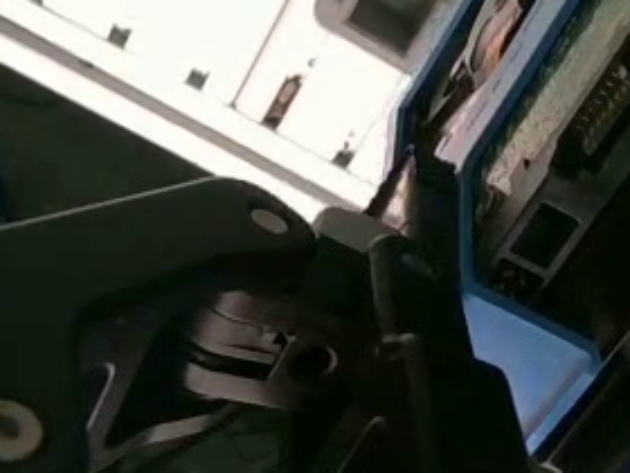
Distance of point 131,172 from the lens (cm)?
Approx. 141.3 centimetres.
Give the depth of point 91,84 relative to the camera. Report lengths in cm.
Approx. 45.3 centimetres.
Can you tell if point 597,199 is closer to the camera than point 363,442? Answer yes or no.
No.
